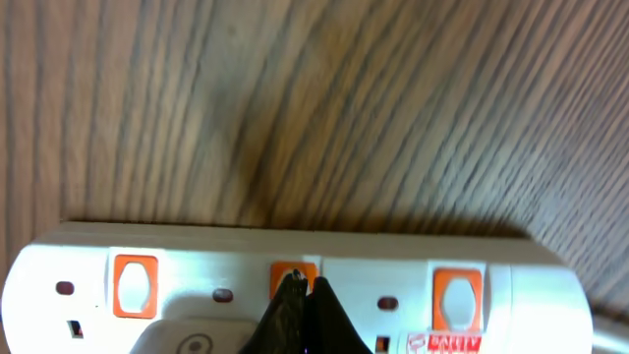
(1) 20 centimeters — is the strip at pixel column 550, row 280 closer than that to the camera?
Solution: yes
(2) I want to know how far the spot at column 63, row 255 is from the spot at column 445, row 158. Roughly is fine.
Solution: 14 centimeters
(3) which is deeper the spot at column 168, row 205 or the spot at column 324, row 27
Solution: the spot at column 168, row 205
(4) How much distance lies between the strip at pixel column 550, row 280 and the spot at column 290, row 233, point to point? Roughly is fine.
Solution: 9 centimeters
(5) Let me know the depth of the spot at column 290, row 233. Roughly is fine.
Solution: 12 centimeters
